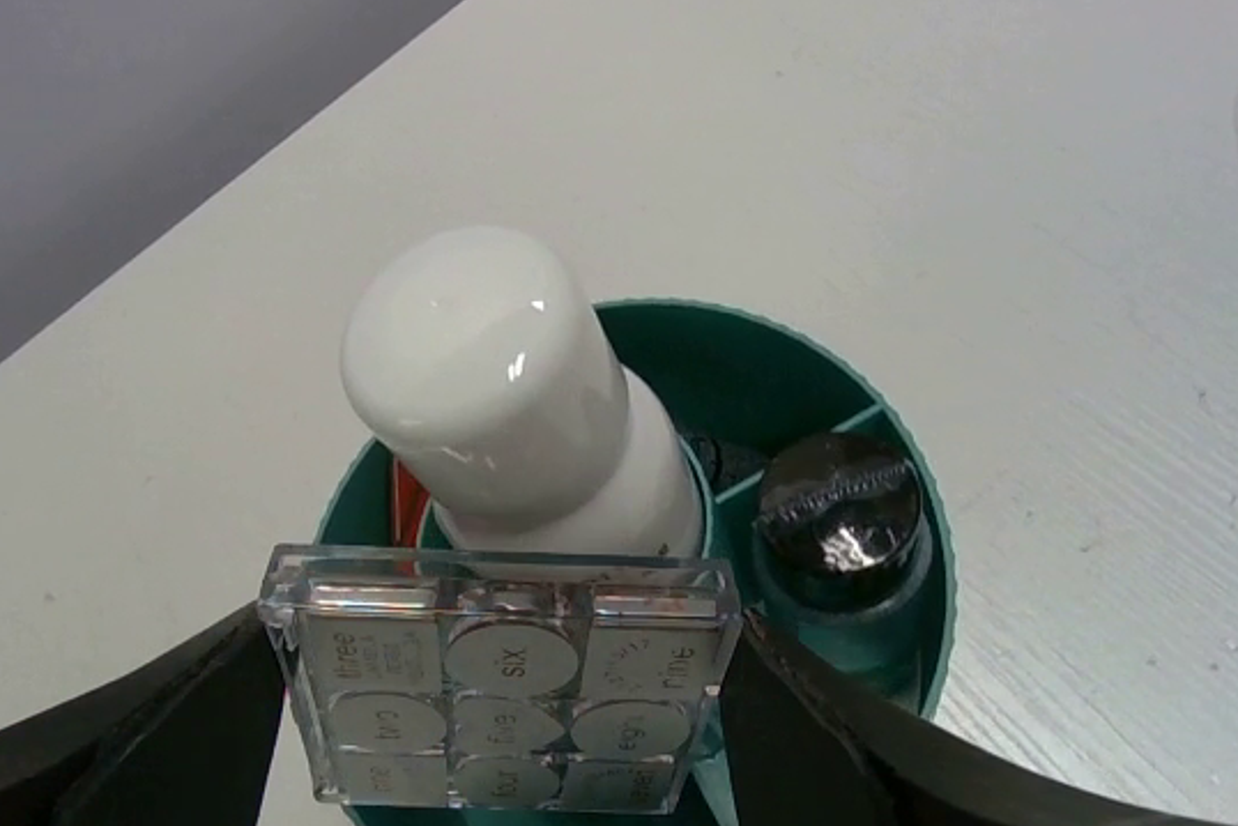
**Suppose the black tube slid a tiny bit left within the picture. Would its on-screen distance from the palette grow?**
no

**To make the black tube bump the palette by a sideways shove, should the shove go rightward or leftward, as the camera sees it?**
leftward

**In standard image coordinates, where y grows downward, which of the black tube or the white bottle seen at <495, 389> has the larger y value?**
the black tube

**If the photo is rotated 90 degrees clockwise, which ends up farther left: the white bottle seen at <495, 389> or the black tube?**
the black tube

